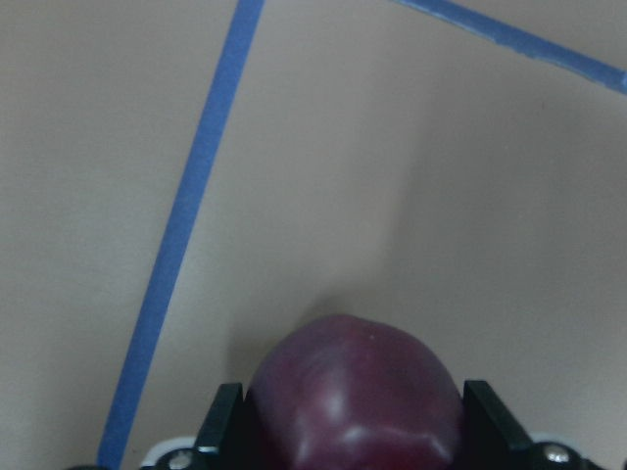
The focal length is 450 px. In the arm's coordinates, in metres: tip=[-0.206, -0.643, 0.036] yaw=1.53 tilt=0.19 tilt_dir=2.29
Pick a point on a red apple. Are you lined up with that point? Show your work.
Red apple: at (349, 396)
Where the gripper would land: (351, 399)
Offset right in the image ≈ -0.008 m
Offset up in the image ≈ 0.014 m
Image right, in the arm's axes = (cos(yaw), sin(yaw)) = (cos(1.53), sin(1.53)) = (0.041, 0.999)
Image up, in the arm's axes = (-sin(yaw), cos(yaw)) = (-0.999, 0.041)
Move = offset right * image right + offset up * image up = -0.008 * (0.041, 0.999) + 0.014 * (-0.999, 0.041) = (-0.014, -0.007) m
Goal = tip + move = (-0.206, -0.643) + (-0.014, -0.007) = (-0.220, -0.650) m
Distance to move = sqrt((-0.014)^2 + (-0.007)^2) = 0.016 m
Lined up (within 0.02 m)? 0.016 < 0.02, so yes
